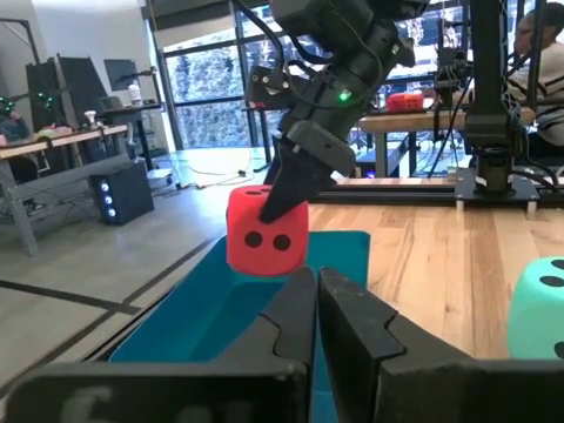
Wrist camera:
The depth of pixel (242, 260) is 365 millimeters.
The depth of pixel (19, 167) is 3132 millimeters.
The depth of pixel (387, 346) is 62 millimeters.
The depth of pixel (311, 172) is 328 millimeters.
